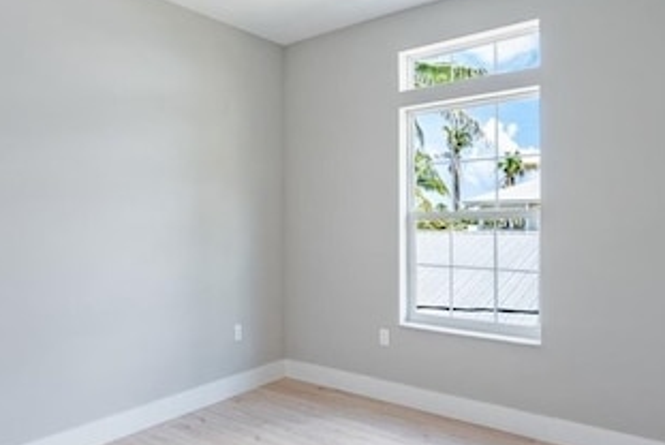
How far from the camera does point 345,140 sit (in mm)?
3964

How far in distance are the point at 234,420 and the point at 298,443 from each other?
0.53 meters

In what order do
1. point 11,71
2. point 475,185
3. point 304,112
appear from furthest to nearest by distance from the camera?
point 304,112, point 475,185, point 11,71

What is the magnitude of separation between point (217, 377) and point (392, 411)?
46.7 inches

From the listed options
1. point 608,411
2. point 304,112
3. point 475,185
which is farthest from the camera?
point 304,112

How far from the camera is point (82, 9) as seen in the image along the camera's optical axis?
2.82 meters

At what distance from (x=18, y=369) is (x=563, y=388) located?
285 centimetres

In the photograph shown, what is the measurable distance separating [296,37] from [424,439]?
293 cm

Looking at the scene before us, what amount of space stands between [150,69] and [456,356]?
2.59 metres

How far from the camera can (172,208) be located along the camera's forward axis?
11.0ft

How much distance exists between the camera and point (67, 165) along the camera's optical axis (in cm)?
274

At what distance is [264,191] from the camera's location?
4.11 meters

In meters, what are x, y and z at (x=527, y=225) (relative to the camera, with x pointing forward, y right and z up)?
(3.33, 1.10, -0.02)

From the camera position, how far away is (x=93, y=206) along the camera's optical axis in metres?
2.87

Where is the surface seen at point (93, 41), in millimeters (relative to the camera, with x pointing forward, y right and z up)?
(2880, -1356, 1009)

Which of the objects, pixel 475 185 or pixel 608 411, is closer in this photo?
pixel 608 411

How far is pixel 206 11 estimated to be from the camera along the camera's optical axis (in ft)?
11.6

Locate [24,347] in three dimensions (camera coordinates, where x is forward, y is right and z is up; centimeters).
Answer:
(253, -156, -63)

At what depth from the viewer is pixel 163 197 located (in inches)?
130

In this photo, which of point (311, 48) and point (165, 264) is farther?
point (311, 48)

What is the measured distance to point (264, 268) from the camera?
13.5 ft

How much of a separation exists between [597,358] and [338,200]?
1.87 metres

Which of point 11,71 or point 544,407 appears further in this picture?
point 544,407
